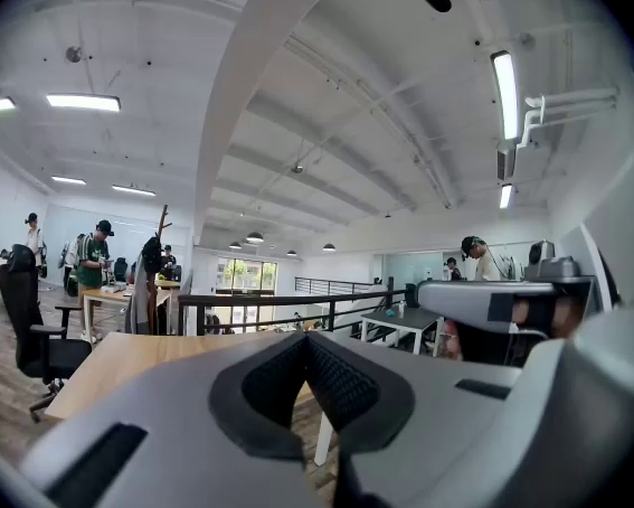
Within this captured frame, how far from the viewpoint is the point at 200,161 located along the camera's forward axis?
3.766 ft

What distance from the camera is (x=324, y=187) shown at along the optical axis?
4.490 meters

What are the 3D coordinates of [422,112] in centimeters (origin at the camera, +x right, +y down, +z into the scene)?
(150.4, -193.9, 171.7)

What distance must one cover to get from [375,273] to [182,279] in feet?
22.531

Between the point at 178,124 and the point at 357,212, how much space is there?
589.9 centimetres

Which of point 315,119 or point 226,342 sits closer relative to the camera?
point 226,342

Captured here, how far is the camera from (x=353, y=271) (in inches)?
262.55

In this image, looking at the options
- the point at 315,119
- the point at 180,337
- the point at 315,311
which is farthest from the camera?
the point at 315,311

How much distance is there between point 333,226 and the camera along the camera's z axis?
24.037 ft

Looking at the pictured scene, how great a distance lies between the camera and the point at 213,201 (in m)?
4.966

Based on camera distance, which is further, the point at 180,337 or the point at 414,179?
the point at 414,179

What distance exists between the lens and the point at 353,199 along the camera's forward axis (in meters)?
5.252

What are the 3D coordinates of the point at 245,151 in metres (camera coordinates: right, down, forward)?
(-1.493, -2.188, 3.036)

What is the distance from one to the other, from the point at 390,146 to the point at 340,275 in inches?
203.02

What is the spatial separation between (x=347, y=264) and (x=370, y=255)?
102.7 cm

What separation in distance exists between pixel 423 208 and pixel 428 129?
364.9 centimetres

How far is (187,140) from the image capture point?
2380mm

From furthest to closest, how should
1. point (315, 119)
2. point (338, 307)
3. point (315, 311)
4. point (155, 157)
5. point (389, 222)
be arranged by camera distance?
point (315, 311), point (338, 307), point (389, 222), point (155, 157), point (315, 119)

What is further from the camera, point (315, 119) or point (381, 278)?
point (381, 278)

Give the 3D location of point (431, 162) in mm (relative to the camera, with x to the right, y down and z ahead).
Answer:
(2166, -1681, 2620)

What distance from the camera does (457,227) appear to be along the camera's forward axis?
432.4 cm

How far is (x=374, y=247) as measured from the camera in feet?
20.288

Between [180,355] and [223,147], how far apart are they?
1402mm
